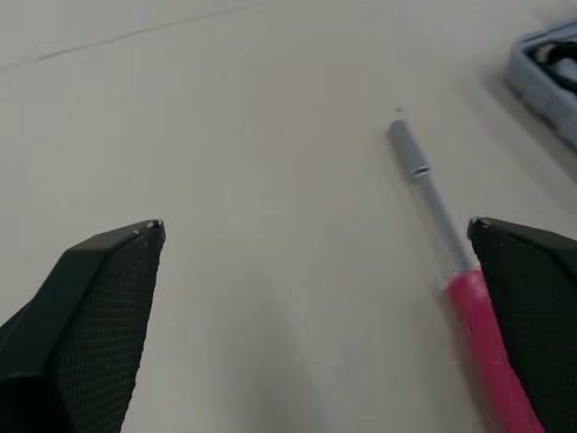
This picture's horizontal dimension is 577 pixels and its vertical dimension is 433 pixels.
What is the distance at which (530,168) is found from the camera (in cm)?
22.9

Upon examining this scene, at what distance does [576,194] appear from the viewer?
221 millimetres

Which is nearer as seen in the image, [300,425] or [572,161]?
[300,425]

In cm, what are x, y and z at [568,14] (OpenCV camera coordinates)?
(18.4, -13.3, 29.7)

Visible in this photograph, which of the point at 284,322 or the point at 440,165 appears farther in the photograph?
the point at 440,165

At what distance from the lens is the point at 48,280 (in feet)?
0.224

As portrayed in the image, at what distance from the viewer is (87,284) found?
0.219 ft

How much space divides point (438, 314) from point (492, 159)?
0.091m

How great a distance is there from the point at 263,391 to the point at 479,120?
6.94 inches

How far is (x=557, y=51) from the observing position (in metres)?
0.256

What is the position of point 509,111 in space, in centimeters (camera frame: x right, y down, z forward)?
(12.0, -5.7, 24.9)

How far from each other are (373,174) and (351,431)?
0.374 feet

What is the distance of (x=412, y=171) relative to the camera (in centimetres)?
22.5

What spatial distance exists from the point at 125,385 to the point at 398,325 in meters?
0.128

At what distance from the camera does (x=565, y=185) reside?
224 millimetres

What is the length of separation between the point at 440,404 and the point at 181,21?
0.255m

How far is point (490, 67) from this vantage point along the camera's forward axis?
0.878 feet

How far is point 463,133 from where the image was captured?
0.240 metres

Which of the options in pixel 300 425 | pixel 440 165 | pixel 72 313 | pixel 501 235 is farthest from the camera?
pixel 440 165

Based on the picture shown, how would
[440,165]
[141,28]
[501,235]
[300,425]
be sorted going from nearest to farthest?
[501,235] < [300,425] < [440,165] < [141,28]

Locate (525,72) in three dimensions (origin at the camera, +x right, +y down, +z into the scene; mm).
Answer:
(127, -78, 245)

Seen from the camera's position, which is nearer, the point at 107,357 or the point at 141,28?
the point at 107,357
